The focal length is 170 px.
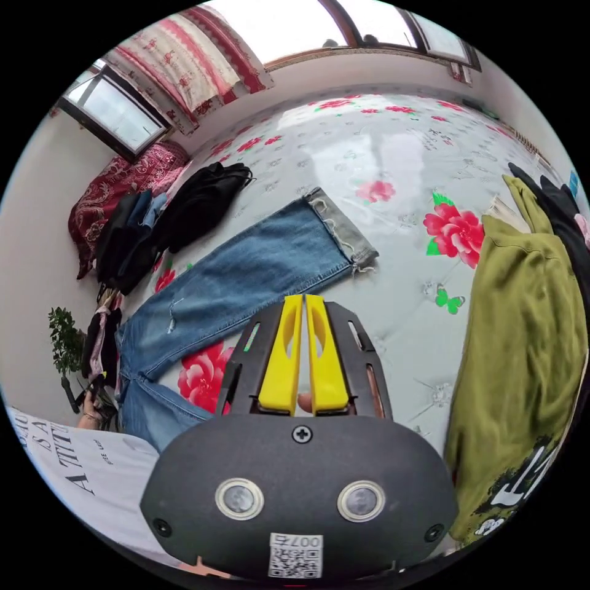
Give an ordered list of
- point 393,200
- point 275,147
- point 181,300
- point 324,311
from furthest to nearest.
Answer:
point 275,147
point 181,300
point 393,200
point 324,311

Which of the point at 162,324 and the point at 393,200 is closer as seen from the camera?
the point at 393,200

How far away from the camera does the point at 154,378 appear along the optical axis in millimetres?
333

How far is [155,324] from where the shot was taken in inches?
15.46

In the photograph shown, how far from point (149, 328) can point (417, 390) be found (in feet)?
2.095

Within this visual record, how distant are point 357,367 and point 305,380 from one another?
0.548 feet

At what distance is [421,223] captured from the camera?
225 millimetres

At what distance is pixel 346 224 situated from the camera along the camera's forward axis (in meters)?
0.268

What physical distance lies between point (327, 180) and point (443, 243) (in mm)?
272

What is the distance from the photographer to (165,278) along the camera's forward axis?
459 millimetres

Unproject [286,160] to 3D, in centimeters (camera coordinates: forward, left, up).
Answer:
(42.0, 2.9, 42.3)

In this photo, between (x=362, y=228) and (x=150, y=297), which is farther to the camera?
(x=150, y=297)

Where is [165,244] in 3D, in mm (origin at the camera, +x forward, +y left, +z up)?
(428, 408, 174)

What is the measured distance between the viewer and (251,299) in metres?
0.287

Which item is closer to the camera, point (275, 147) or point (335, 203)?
point (335, 203)

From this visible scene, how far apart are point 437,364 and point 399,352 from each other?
0.179 ft

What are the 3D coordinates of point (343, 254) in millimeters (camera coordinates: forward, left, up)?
(251, -71, 71)

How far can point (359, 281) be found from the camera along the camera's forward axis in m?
0.236

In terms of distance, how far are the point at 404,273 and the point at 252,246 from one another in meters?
0.268

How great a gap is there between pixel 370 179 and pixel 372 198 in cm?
6.5

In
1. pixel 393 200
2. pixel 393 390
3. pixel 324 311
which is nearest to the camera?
pixel 324 311

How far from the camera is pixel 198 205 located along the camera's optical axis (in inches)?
14.26

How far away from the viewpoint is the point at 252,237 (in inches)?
13.06
